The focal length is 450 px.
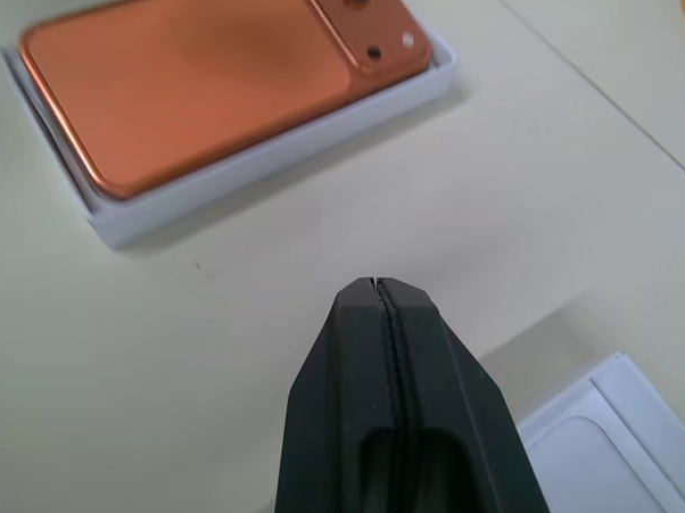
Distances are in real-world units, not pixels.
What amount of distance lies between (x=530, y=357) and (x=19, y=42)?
249 mm

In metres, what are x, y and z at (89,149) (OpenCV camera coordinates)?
(-0.096, -0.041, 0.168)

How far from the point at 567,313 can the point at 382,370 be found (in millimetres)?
158

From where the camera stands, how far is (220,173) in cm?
18.1

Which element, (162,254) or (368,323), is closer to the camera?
(368,323)

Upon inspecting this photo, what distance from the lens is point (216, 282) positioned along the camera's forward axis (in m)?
0.178

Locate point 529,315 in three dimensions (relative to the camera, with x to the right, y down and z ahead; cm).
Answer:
(8.0, 2.5, 19.1)

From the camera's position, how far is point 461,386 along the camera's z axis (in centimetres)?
6.4

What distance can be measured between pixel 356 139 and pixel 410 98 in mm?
34

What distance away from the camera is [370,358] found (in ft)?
0.220

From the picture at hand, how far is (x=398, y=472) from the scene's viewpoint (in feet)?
0.200

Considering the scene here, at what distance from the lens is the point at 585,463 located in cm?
16.1

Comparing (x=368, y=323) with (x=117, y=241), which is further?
(x=117, y=241)

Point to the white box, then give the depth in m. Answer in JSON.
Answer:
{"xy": [263, 162], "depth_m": 0.192}

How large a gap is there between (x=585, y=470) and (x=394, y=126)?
6.70 inches

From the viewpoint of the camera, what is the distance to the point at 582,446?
164 mm

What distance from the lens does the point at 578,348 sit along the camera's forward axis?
187mm

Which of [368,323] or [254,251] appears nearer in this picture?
[368,323]
